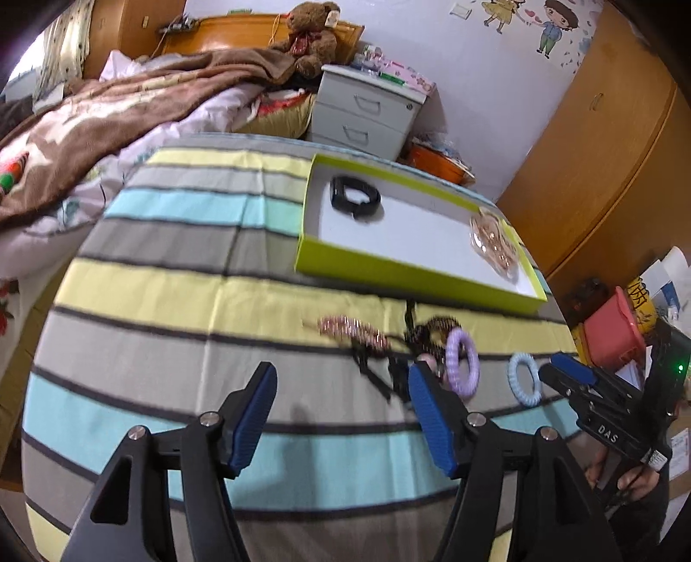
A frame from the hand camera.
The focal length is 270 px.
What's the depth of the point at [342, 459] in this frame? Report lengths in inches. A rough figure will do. Roughly 5 in.
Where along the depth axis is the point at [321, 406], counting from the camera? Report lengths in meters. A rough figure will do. Roughly 0.15 m.
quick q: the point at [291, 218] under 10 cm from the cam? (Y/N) N.
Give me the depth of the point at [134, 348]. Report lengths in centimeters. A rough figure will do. Roughly 13 cm.
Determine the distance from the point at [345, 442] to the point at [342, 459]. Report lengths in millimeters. Roughly 11 mm.
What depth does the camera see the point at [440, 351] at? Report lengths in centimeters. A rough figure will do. Roughly 18 cm.
